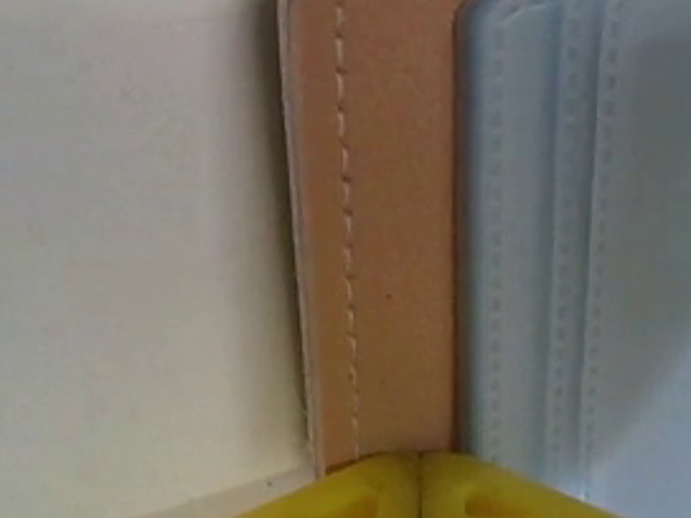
Operator: Can you tell how far point <252, 471> is from the camera?
Robot: around 89 millimetres
Operator: Can you tell how far point <364, 146> is from the camera?
Robot: around 76 millimetres
Operator: Can you tell how far point <268, 498> is from the camera?
Robot: around 92 millimetres
Operator: Can you tell how far point <346, 125> is from the camera?
Robot: around 74 millimetres
Operator: Can you tell how far point <346, 54> is from the camera?
Robot: around 71 millimetres
Operator: Can you tell how far point <174, 389> is from the camera?
Robot: around 82 millimetres
